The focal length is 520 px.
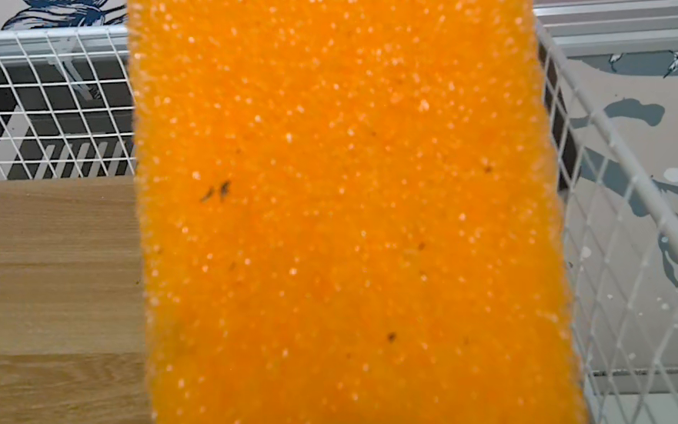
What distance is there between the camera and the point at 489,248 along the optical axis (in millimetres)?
84

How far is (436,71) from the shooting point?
84 millimetres

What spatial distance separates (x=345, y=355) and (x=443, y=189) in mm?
30

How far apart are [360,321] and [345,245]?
0.038 ft

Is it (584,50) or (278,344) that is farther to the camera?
(584,50)

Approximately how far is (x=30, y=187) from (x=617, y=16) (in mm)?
377

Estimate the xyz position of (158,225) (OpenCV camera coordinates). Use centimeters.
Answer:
(-2.9, 0.2, 8.9)

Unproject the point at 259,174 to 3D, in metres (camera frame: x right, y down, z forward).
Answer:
(-0.013, -0.006, 0.087)

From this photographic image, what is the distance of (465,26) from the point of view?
8.3 centimetres

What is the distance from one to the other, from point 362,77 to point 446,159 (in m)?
0.019

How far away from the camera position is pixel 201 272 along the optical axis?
0.088m

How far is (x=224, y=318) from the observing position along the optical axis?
0.289 feet

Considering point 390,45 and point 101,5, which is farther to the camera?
point 101,5

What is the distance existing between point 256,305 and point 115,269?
0.472 ft

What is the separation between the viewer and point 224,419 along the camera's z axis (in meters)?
0.089

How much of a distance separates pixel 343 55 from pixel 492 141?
0.028m

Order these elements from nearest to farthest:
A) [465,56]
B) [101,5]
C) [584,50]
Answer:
[465,56] < [584,50] < [101,5]

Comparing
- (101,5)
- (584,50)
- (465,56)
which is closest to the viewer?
(465,56)

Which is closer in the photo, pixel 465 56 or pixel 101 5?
pixel 465 56

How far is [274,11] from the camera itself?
85 mm

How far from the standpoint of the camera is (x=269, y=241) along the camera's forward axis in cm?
8.7

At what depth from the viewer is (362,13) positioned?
84 mm

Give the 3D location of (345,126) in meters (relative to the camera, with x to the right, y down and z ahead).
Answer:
(0.001, -0.013, 0.085)
